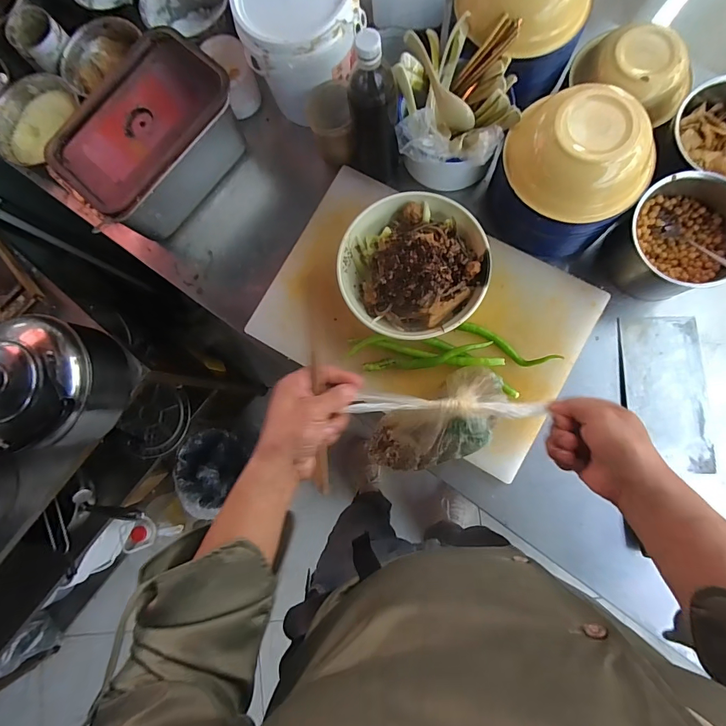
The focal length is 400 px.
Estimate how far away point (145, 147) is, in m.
0.587
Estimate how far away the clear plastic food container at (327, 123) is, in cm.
65.3
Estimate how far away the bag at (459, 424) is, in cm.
48.5
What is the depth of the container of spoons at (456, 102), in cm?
61.8
